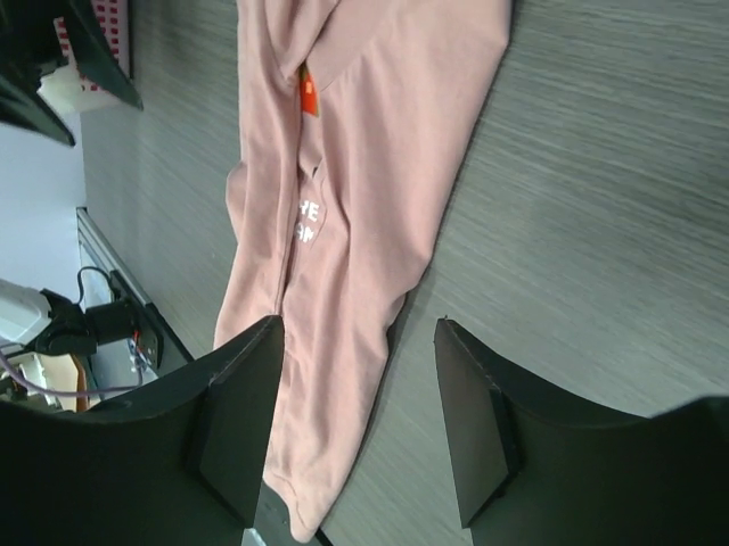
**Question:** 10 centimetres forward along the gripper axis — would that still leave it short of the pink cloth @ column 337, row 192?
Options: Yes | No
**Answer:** Yes

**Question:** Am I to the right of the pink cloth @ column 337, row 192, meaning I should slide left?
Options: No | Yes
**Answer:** Yes

